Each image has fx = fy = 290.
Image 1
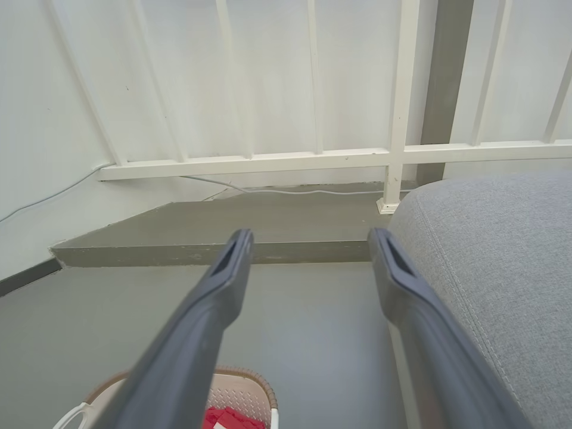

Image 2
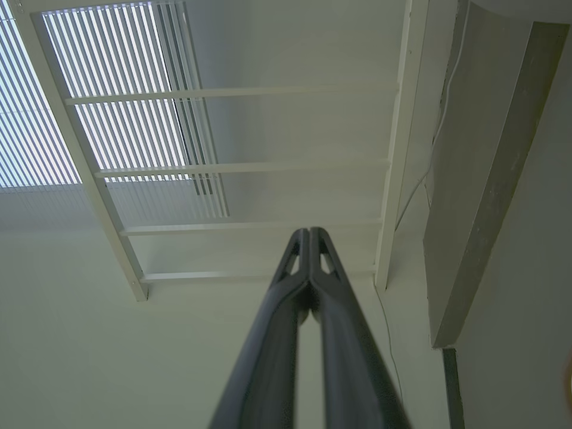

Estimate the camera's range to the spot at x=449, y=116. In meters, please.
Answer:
0.806 m
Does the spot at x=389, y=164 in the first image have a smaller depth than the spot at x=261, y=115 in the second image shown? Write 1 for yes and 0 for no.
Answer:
1
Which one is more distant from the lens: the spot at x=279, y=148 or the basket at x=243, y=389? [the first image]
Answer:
the spot at x=279, y=148
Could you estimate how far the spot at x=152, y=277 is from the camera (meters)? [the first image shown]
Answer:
0.843 m
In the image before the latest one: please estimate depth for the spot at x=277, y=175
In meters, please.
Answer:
1.068 m
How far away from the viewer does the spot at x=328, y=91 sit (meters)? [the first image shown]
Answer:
0.914 m
